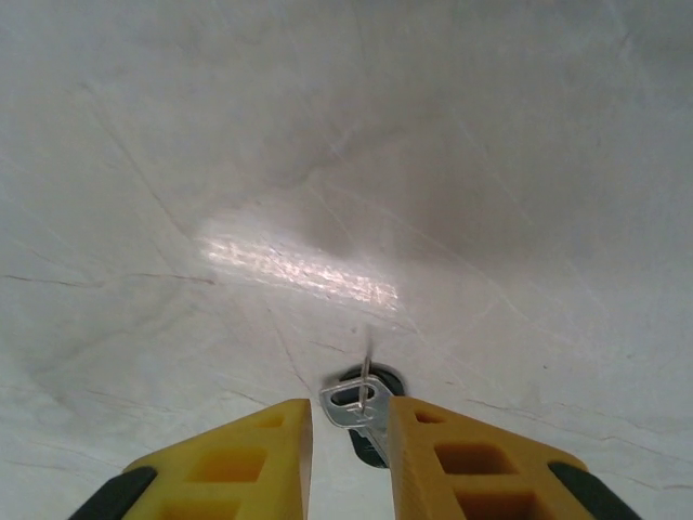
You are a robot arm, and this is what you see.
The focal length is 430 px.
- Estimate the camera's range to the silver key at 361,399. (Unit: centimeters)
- Approximately 13.9 centimeters.
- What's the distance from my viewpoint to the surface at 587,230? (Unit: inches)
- 4.1 inches, roughly.
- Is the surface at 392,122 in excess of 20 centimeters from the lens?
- no
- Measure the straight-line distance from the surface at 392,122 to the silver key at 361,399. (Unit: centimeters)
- Straight line: 8.8 centimeters.
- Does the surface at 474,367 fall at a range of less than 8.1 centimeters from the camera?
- no
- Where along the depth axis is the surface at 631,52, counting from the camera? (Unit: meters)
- It's about 0.085 meters away.
